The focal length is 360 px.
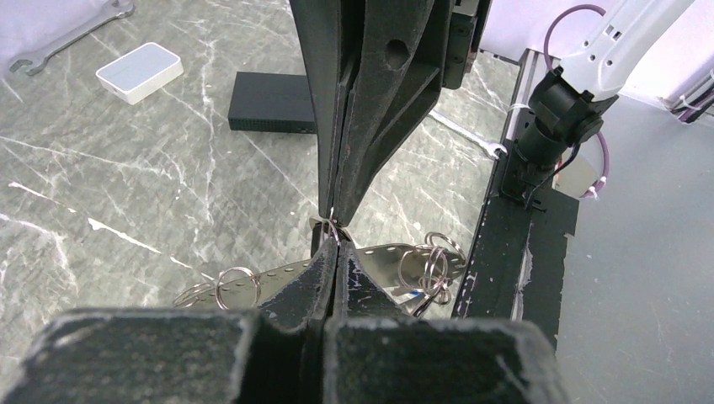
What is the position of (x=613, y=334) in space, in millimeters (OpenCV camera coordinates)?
(302, 153, 422)

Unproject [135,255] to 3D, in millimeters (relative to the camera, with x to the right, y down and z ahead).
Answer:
(-250, 58, 408)

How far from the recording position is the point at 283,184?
48.2 centimetres

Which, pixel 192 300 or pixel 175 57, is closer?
pixel 192 300

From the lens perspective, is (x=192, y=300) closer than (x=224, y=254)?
Yes

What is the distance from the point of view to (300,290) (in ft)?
0.302

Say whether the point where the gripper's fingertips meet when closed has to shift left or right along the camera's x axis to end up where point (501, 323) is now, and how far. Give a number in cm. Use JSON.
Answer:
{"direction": "right", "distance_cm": 2.0}

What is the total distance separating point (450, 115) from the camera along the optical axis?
0.591 metres

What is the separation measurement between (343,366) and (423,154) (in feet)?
1.723

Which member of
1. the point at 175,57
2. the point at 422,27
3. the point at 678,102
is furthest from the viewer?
the point at 678,102

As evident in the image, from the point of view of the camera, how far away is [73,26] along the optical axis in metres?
0.592

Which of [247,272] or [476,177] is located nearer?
[247,272]

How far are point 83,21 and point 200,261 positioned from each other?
1.648ft

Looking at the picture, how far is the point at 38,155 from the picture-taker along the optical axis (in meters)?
0.461

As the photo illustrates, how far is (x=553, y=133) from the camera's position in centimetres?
46.8

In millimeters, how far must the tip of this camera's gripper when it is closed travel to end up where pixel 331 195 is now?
22

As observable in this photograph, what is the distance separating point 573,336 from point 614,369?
2.01 inches

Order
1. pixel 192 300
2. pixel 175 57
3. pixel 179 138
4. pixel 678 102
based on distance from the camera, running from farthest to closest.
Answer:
1. pixel 678 102
2. pixel 175 57
3. pixel 179 138
4. pixel 192 300

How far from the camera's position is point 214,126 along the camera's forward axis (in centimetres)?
52.0

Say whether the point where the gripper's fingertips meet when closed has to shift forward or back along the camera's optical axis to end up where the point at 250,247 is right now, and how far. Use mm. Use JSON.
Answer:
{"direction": "forward", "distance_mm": 280}

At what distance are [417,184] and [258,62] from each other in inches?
13.35

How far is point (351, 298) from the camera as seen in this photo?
0.285 ft

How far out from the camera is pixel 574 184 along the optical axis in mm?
539

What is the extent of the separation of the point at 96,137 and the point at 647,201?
31.38 inches

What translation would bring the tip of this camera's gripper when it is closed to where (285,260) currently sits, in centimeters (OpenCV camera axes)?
(-7.7, 4.8, 27.7)

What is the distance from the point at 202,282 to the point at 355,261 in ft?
1.107

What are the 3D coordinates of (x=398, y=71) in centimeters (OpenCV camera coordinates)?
(1.4, -4.3, 11.8)
